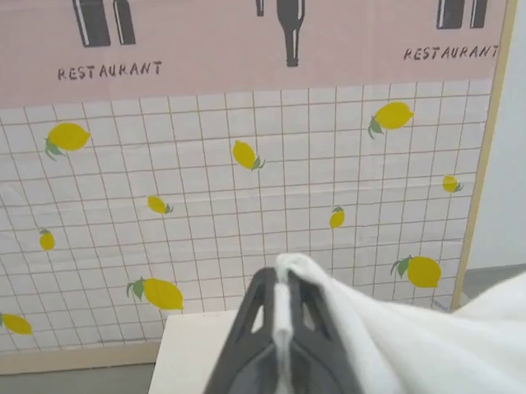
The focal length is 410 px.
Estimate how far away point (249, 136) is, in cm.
67.5
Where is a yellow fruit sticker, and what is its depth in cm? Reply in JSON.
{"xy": [164, 295], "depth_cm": 81.6}
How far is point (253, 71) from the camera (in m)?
0.63
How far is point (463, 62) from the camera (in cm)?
64.2
